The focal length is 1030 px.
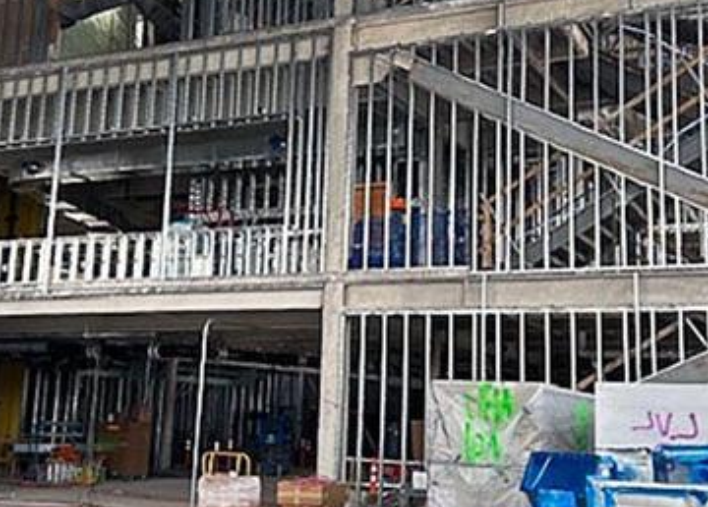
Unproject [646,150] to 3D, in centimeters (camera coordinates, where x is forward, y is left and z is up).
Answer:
(1222, -348, 123)

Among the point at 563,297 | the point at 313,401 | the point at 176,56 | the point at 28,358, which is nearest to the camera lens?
the point at 563,297

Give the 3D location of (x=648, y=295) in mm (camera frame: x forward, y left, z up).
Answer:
(11330, -3229, -461)

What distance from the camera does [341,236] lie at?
13.5 meters

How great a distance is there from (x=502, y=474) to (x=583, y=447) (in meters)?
1.25

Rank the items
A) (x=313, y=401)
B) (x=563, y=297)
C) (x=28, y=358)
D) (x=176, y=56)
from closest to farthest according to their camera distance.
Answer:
1. (x=563, y=297)
2. (x=176, y=56)
3. (x=28, y=358)
4. (x=313, y=401)

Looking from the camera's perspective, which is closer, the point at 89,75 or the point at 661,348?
the point at 661,348

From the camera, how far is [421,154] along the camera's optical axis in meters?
14.5

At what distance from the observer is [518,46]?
13.0 metres

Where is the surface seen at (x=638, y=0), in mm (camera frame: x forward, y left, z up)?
(12162, -3387, 3012)

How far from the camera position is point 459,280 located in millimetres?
12458

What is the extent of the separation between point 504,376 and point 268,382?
11.3 m

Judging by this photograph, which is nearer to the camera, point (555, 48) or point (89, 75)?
point (555, 48)

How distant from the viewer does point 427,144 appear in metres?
14.2

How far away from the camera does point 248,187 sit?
1741 centimetres

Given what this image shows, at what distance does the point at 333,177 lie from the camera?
1374cm

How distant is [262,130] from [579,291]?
5965mm

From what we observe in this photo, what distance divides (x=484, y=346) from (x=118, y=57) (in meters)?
7.54

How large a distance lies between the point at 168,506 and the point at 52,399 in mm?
7631

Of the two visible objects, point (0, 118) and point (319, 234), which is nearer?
point (319, 234)

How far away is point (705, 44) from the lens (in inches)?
525

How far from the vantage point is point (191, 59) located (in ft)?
50.3

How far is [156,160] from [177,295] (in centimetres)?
331
